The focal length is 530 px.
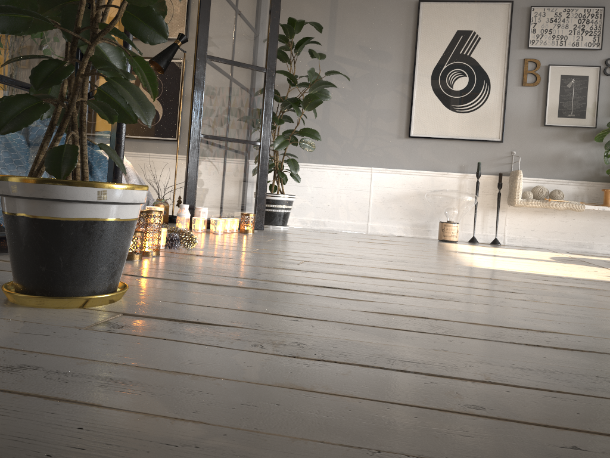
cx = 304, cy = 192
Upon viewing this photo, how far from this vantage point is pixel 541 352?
1.15 m

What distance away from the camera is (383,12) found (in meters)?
4.81

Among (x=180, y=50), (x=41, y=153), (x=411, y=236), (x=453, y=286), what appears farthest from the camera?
(x=180, y=50)

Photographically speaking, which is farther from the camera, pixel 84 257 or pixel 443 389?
pixel 84 257

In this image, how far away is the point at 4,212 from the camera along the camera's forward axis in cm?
123

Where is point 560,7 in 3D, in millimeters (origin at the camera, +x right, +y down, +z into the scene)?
(2190, -1590, 4522)

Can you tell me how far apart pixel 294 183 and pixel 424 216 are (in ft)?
4.01

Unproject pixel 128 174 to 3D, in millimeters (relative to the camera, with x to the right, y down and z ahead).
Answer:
(-1221, -128, 3654)

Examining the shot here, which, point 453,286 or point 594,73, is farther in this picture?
point 594,73

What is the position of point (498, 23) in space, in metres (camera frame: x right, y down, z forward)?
(1.69, -1.48, 4.61)

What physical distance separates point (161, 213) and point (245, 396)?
1532 millimetres

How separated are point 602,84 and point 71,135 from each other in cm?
450

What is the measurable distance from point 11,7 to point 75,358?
2.44ft

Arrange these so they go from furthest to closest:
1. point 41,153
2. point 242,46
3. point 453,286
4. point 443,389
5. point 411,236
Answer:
point 411,236, point 242,46, point 453,286, point 41,153, point 443,389

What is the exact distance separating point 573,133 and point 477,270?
2.59m

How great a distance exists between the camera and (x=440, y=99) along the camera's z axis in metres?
4.69

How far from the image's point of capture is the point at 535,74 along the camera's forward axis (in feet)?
14.9

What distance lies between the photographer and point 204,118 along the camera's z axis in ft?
12.1

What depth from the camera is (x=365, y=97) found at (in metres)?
4.83

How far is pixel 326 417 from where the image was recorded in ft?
2.36

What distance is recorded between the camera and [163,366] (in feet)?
2.87

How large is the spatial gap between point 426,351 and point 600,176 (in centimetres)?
410

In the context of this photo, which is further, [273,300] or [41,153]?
[273,300]
